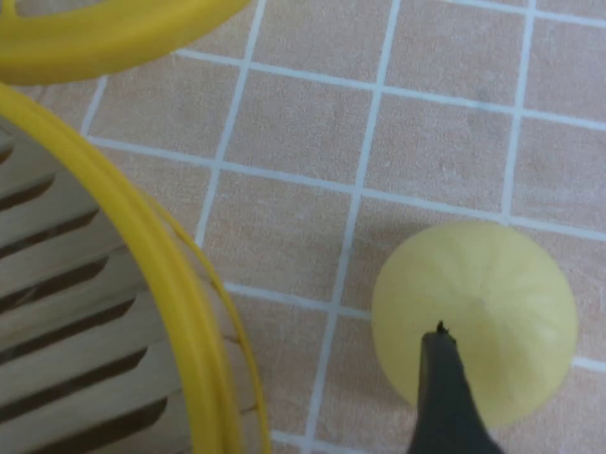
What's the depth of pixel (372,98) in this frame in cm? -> Close to 20.3 cm.
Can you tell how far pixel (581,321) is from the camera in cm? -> It's 17.8 cm away.
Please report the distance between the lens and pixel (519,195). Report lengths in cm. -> Estimated at 19.0 cm.
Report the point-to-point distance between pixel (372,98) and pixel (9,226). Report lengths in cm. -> approx 12.2 cm
